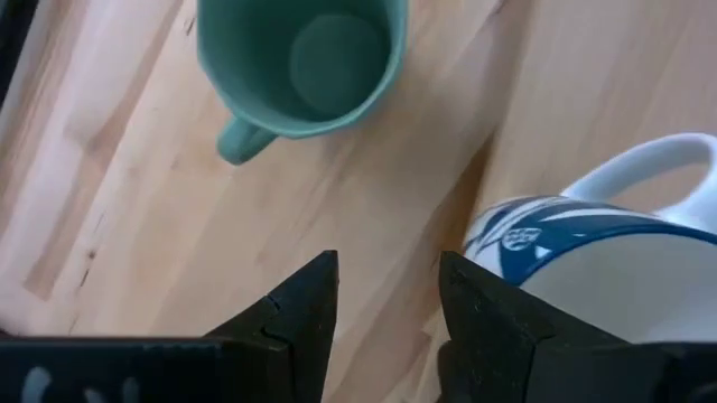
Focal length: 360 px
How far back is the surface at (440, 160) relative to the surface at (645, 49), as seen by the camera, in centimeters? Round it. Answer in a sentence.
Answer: I'd say 7 cm.
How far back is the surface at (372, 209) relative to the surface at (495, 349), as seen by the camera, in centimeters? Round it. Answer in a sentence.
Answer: I'd say 18 cm.
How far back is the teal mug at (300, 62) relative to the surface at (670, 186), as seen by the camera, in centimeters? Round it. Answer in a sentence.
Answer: I'd say 4 cm.
